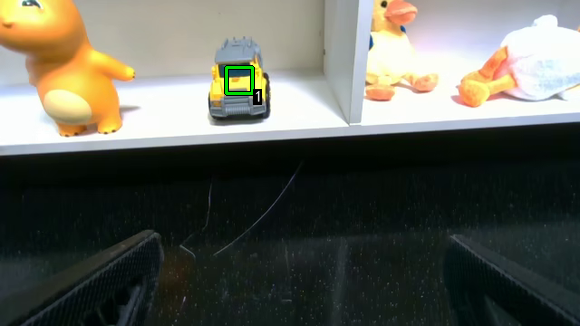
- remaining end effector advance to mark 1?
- 22cm
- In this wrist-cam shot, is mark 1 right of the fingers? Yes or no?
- no
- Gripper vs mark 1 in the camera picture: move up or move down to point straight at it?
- up
